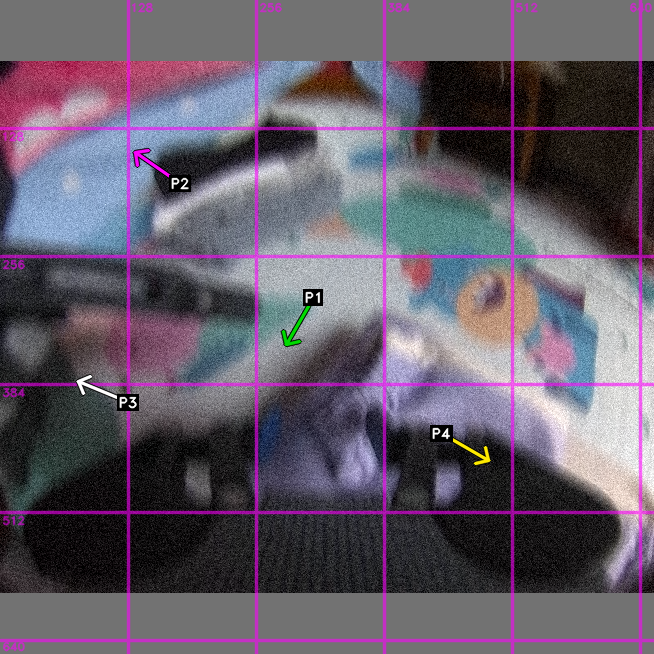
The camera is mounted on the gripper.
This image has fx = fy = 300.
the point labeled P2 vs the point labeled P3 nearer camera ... the point labeled P3
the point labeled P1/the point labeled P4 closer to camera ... the point labeled P4
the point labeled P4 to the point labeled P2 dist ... 565 mm
